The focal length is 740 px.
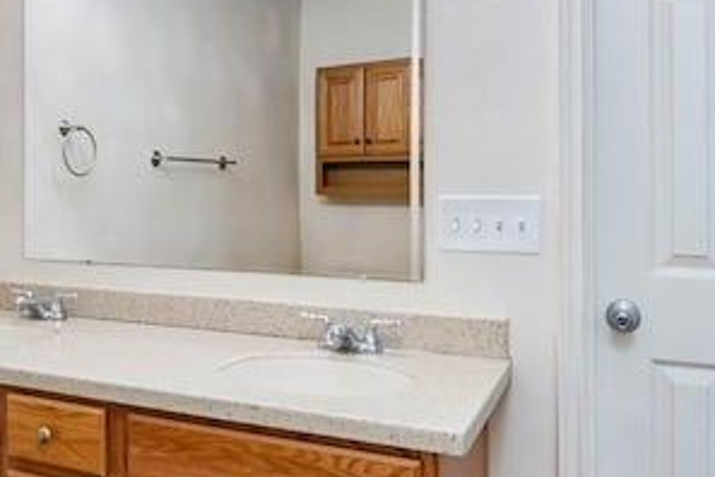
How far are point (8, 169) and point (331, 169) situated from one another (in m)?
1.03

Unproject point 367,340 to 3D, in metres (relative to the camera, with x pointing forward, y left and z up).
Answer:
(1.67, -0.01, -0.22)

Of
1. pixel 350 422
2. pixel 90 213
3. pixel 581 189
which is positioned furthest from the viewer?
pixel 90 213

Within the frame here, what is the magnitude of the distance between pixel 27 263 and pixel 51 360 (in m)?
0.71

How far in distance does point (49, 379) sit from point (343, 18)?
1043 mm

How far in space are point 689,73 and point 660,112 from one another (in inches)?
3.5

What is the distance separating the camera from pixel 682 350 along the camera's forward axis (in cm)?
163

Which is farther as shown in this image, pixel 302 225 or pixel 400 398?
pixel 302 225

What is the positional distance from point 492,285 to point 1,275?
1419 mm

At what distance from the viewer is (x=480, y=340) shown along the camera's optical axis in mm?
1649

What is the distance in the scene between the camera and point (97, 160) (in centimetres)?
199

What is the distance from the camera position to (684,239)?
5.30ft

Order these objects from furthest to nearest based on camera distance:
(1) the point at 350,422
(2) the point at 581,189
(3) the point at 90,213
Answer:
(3) the point at 90,213
(2) the point at 581,189
(1) the point at 350,422

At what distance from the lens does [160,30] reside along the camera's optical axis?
193 cm

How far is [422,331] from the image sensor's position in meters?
1.68

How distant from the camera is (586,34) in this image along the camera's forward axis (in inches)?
63.0

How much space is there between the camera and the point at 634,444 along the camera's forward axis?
5.46 feet

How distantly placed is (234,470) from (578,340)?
2.45 feet

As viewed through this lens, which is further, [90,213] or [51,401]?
[90,213]

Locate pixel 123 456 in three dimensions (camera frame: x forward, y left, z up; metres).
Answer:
(1.34, 0.44, -0.41)

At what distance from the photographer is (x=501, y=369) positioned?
1.57 m

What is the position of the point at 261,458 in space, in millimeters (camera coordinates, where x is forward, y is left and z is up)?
(1243, 167, -369)

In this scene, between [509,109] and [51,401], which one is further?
[509,109]
